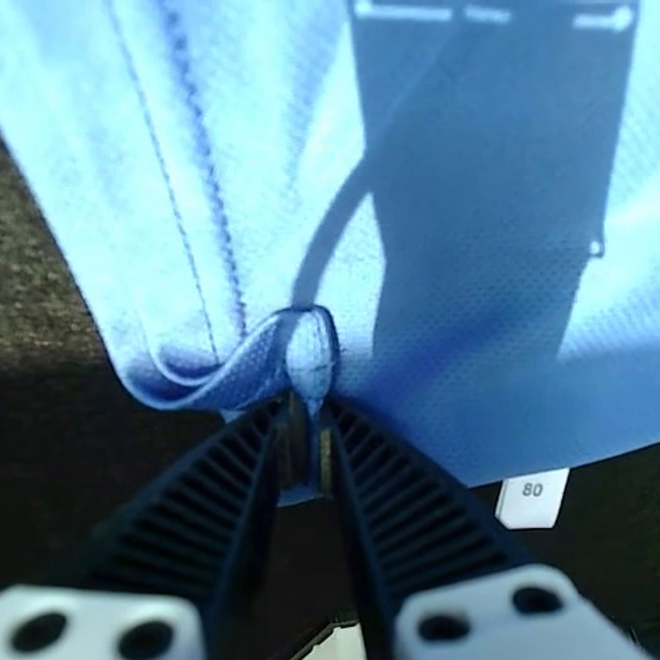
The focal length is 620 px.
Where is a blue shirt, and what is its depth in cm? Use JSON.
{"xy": [490, 206], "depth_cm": 11.3}
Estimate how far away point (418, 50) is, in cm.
9.9
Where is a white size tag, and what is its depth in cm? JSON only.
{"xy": [532, 495], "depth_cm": 16.9}
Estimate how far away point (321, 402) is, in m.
0.127
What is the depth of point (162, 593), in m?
0.080
